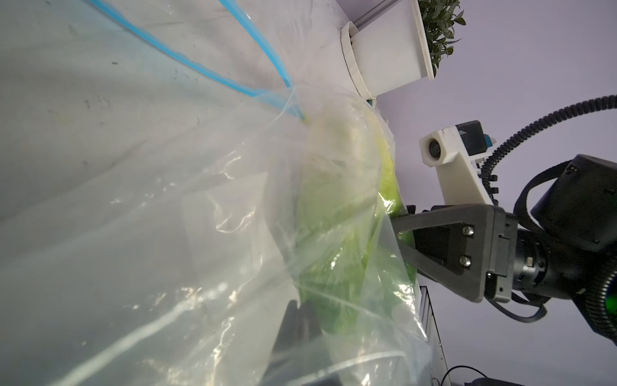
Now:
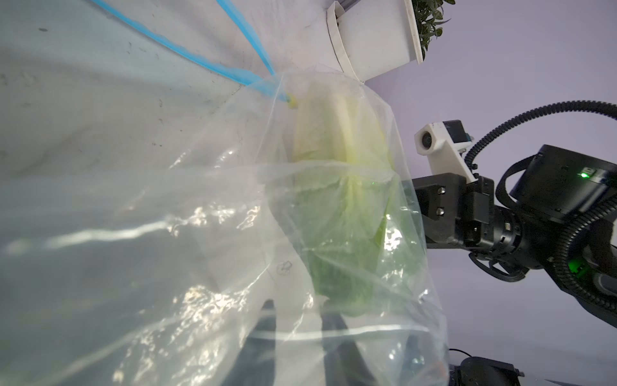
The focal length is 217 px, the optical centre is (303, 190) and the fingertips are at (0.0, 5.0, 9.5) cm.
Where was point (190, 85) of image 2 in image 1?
[221, 104]
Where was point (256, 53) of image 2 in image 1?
[278, 73]
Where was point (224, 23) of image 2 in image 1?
[251, 48]
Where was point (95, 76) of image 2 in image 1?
[150, 99]
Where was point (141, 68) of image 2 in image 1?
[183, 91]
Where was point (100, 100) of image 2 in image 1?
[153, 118]
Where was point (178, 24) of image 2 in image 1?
[213, 52]
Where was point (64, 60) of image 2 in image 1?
[128, 87]
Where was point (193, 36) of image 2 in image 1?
[224, 61]
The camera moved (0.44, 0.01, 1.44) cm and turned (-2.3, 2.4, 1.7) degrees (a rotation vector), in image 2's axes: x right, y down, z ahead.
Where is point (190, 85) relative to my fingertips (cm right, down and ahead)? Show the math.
In image 1: (221, 104)
Lens distortion: small, but non-square pixels can throw off triangulation
Depth by eye ≈ 13.6 cm
Right of the camera ≈ -7.2 cm
Down from the camera ≈ -6.2 cm
Offset = (right, down, depth) - fingertips = (-7.2, -6.2, 13.6) - (0.0, 5.0, 9.5) = (-7.2, -11.2, 4.1) cm
Between the fingers? no
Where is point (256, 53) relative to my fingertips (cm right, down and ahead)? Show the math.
In image 1: (278, 73)
Lens distortion: small, but non-square pixels can throw off triangulation
Depth by eye ≈ 20.2 cm
Right of the camera ≈ -4.4 cm
Down from the camera ≈ -12.0 cm
Offset = (right, down, depth) - fingertips = (-4.4, -12.0, 20.2) - (0.0, 5.0, 9.5) = (-4.4, -17.0, 10.7) cm
Between the fingers? no
